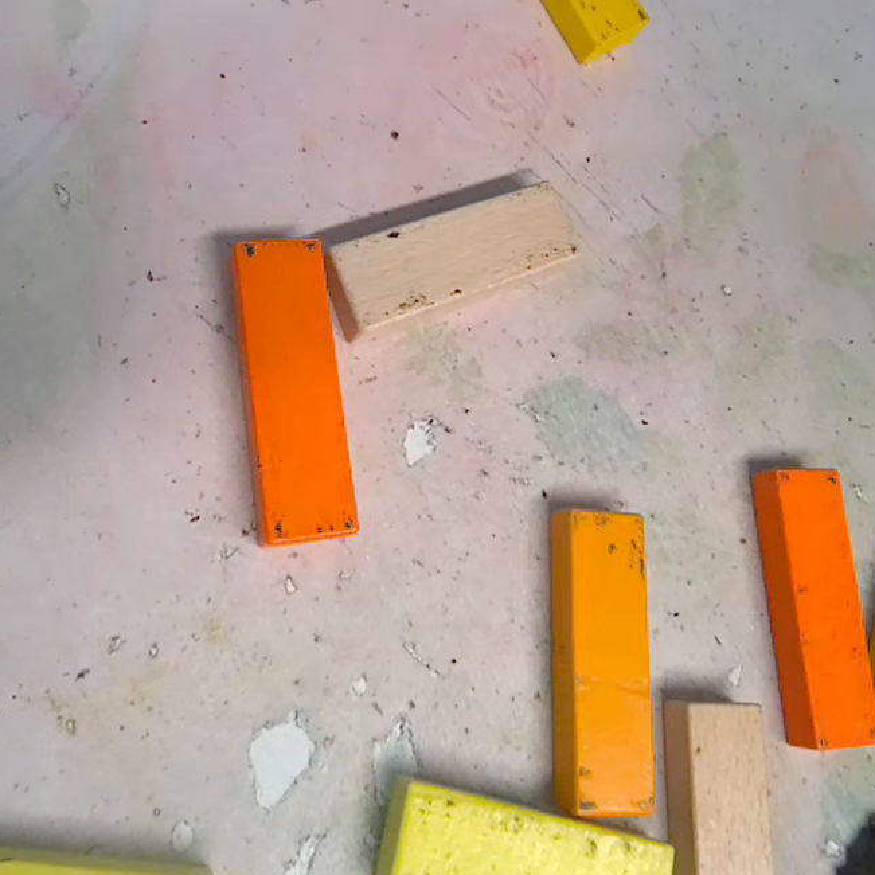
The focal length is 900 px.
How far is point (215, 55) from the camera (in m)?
0.309
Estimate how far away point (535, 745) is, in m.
0.286
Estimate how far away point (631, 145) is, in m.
0.353
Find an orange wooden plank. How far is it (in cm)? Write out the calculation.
Location: (282, 307)
Edge pixels: (274, 240), (312, 540)
Size in pixels = sqrt((312 - 274)^2 + (540 - 240)^2) = 302 px
True size ≈ 8.7 cm
Depth = focal length * true size / size in pixels = 900 * 8.7 / 302 = 25.9 cm
